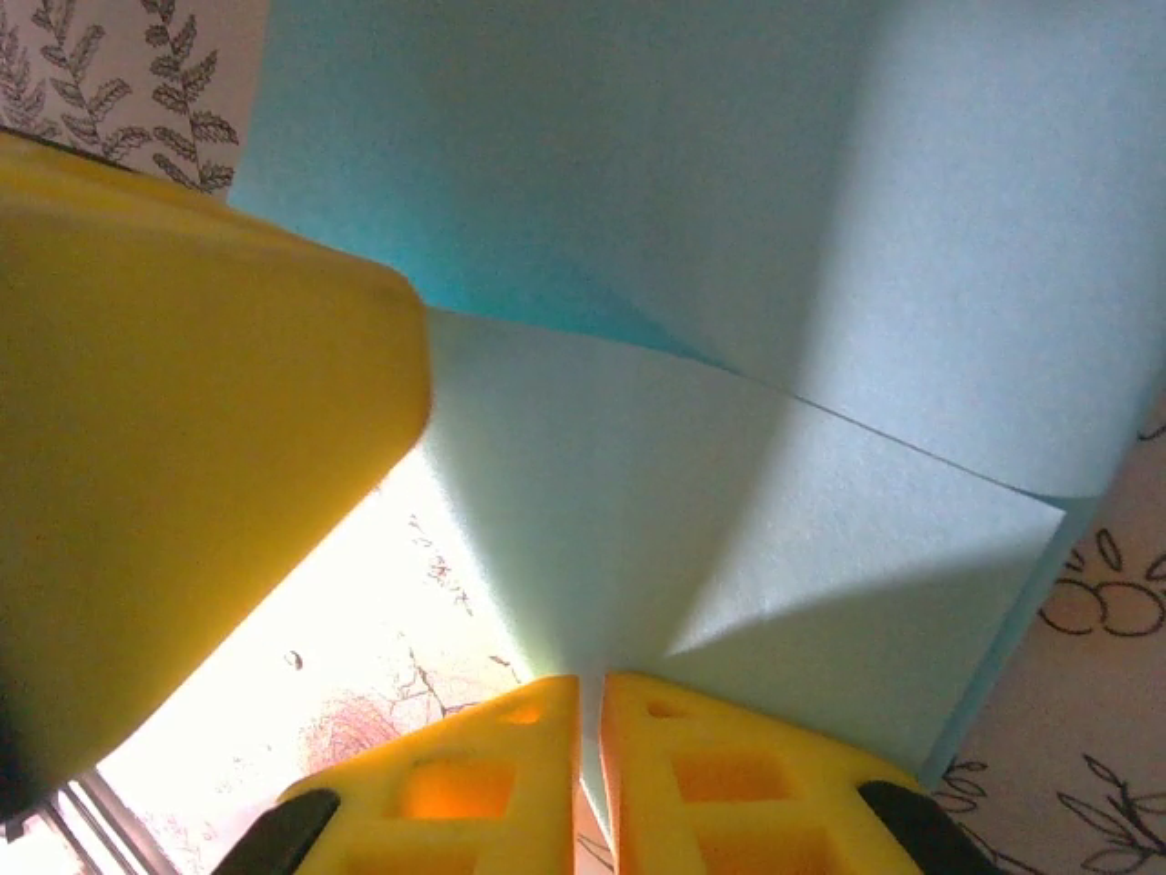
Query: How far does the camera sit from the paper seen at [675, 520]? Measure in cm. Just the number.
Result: 7.9
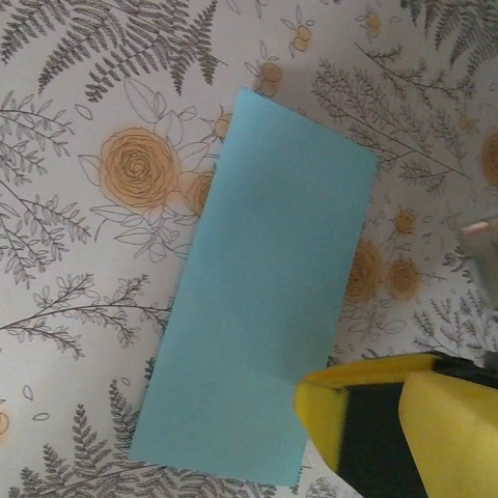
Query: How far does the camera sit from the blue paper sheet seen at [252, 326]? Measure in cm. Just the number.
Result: 21.1
